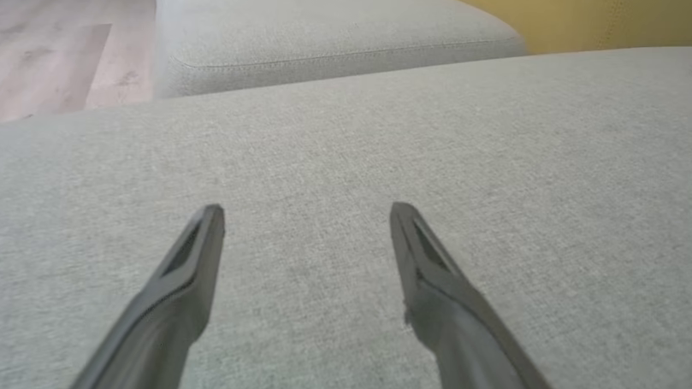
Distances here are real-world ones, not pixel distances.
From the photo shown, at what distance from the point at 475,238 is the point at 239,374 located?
10.6 cm

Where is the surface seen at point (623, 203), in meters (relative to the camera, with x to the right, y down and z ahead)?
(0.127, 0.004, 0.202)

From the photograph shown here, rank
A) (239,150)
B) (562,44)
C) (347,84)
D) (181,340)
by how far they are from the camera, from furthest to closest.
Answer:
(562,44), (347,84), (239,150), (181,340)

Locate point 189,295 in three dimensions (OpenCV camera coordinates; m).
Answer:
(-0.029, 0.019, 0.076)

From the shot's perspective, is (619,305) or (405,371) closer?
(405,371)

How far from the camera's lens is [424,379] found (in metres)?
0.128

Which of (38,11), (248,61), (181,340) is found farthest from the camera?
(38,11)

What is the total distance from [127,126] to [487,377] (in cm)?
26.7

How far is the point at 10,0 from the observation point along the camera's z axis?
7.926 ft

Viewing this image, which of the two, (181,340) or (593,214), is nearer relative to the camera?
(181,340)

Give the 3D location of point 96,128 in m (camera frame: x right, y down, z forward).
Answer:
(-0.164, -0.043, 0.259)

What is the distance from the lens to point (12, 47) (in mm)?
1596

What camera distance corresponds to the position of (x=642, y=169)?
0.226m

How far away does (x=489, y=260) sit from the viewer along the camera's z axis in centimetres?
16.7

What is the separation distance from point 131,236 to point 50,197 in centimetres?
5.9

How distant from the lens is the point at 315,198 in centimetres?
19.3

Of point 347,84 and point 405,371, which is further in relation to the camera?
point 347,84

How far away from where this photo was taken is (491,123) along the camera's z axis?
263 mm

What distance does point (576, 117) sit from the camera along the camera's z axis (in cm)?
27.3

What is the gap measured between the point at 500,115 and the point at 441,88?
0.061m

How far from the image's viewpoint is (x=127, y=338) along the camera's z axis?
64 mm

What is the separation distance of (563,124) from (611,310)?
0.472ft

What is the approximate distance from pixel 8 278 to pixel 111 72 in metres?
1.505
